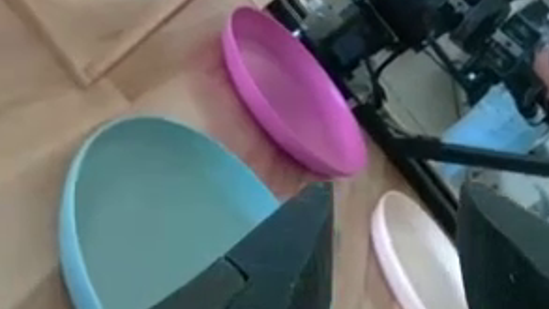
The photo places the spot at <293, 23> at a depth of 743 mm.
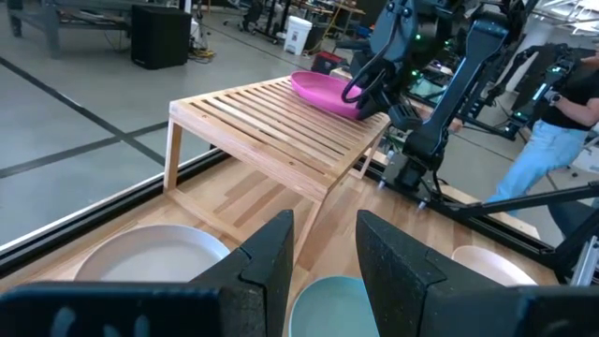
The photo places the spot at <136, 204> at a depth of 466 mm.
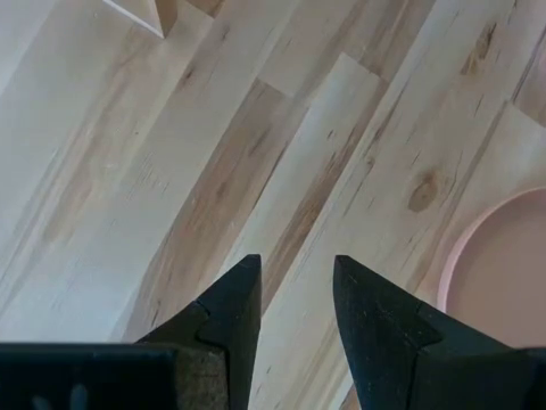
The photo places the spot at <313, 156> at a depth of 269 mm.
